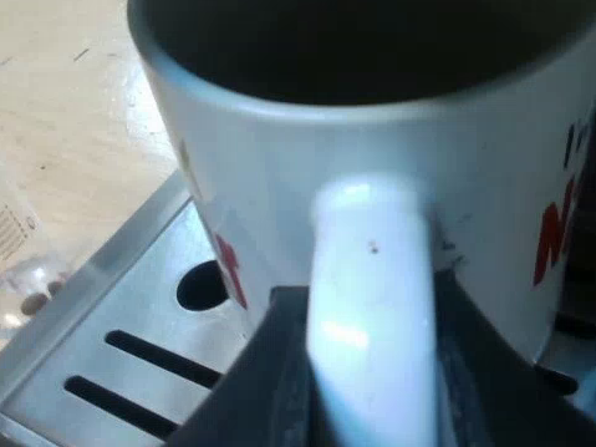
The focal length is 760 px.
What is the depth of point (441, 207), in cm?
11.7
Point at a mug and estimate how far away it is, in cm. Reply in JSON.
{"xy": [377, 133], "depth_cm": 10.7}
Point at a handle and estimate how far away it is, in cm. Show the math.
Location: (372, 348)
Opposite edges: (307, 314), (433, 312)
Size in the image = sqrt((433 - 307)^2 + (314 - 312)^2) = 126 px
True size ≈ 1.6 cm
Depth = focal length * true size / size in the image = 760 * 1.6 / 126 = 9.7 cm
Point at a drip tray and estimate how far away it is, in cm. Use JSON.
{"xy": [112, 366], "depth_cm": 20.0}
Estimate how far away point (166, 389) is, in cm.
19.2
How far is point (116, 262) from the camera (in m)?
0.235
